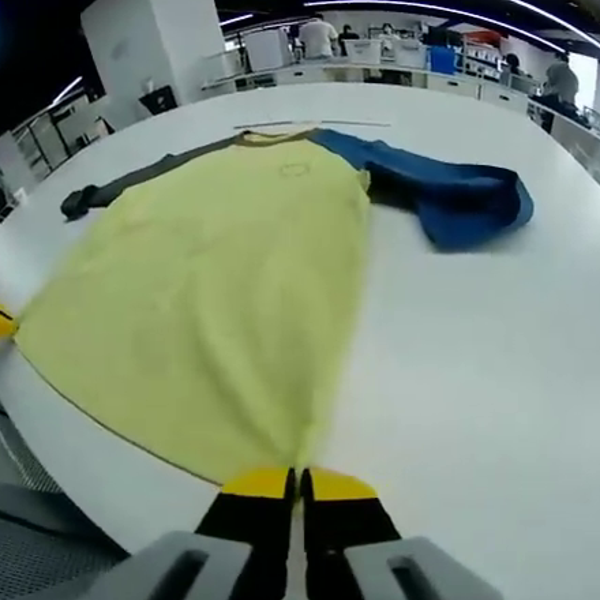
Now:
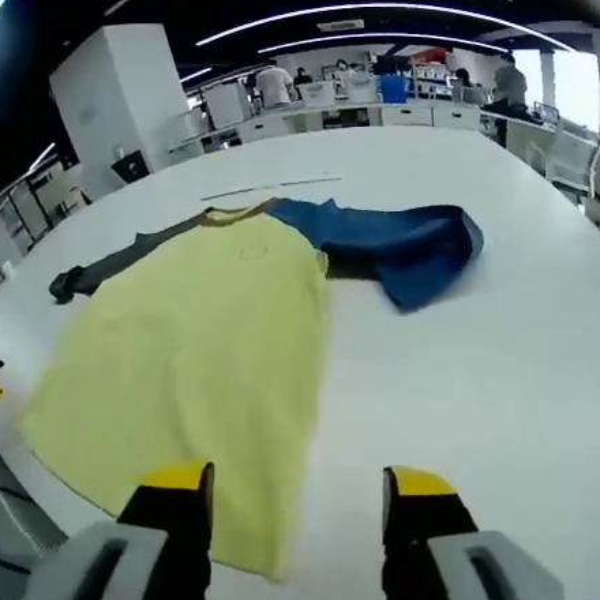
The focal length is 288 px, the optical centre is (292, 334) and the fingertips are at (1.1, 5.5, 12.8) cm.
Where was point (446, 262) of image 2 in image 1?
[490, 219]
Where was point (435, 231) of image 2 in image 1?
[485, 187]
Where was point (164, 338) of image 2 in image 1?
[188, 245]
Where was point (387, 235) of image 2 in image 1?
[435, 179]
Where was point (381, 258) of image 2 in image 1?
[424, 196]
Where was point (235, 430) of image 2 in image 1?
[263, 344]
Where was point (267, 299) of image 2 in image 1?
[305, 216]
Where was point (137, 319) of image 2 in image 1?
[158, 226]
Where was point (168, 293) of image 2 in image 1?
[192, 205]
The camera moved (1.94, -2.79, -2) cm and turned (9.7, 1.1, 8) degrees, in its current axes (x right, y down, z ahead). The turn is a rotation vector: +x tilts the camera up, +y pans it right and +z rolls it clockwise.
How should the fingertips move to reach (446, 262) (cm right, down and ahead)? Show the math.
Match in image 1: (490, 219)
Lens distortion: too large to triangulate
Depth by eye ≈ 23.3 cm
Right of the camera ≈ 14.2 cm
Down from the camera ≈ -6.6 cm
Offset = (right, down, depth) − fingertips = (14.2, -6.6, 23.3) − (1.1, 5.5, 12.8) = (13.1, -12.1, 10.5) cm
Would the fingertips close on that exact spot? no
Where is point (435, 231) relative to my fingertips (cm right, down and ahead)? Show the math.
Match in image 1: (485, 187)
Lens distortion: too large to triangulate
Depth by eye ≈ 24.6 cm
Right of the camera ≈ 14.1 cm
Down from the camera ≈ -10.2 cm
Offset = (right, down, depth) − fingertips = (14.1, -10.2, 24.6) − (1.1, 5.5, 12.8) = (13.0, -15.7, 11.8) cm
Would the fingertips close on that exact spot? no
